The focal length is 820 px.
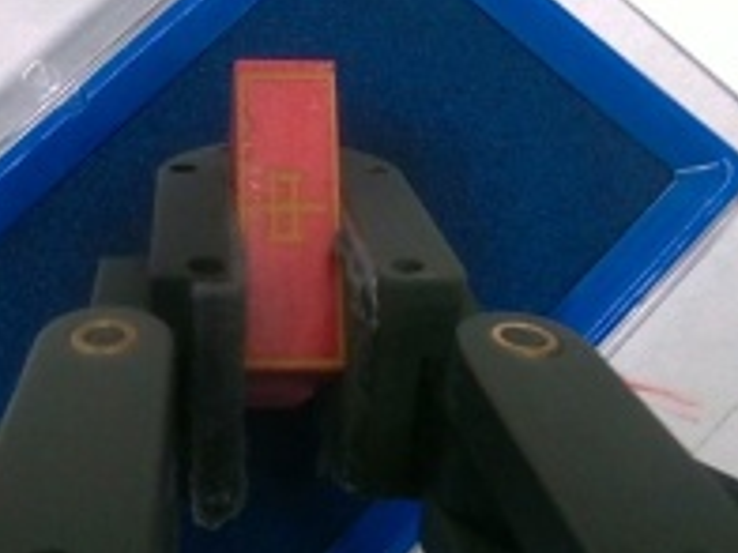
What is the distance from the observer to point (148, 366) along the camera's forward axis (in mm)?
69

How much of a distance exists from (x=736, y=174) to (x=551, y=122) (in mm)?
28

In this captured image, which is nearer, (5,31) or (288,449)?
(288,449)

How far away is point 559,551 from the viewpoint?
6.1 cm

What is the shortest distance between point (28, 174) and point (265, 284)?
4.7 cm

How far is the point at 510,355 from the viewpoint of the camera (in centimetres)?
7.8

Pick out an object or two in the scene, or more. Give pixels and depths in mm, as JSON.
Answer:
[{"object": "red block", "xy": [284, 235], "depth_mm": 95}]

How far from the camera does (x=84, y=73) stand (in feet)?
0.393

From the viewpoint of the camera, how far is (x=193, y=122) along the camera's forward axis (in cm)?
12.4

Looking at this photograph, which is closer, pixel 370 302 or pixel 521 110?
pixel 370 302

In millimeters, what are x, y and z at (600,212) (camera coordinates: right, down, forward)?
(34, -9, 131)

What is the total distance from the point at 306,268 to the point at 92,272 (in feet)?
0.129

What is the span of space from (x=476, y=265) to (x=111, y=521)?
82 mm

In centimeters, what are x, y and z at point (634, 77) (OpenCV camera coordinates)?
(3.9, -3.0, 13.5)

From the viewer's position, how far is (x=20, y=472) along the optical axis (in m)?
0.056

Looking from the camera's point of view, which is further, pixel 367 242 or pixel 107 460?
pixel 367 242

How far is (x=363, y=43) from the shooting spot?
0.433ft

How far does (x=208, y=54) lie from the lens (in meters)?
0.127
